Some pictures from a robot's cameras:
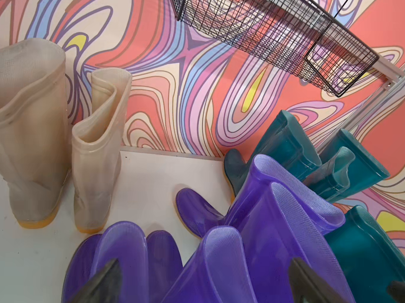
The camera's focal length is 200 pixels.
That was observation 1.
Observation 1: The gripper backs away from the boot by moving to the right.
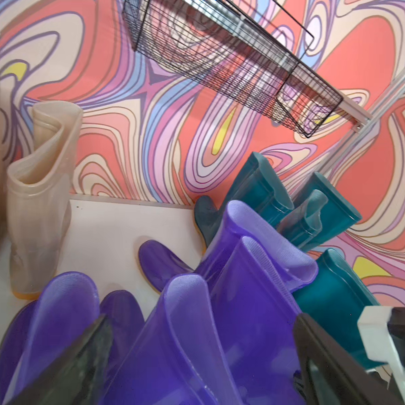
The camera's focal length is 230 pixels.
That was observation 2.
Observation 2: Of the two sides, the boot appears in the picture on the left.
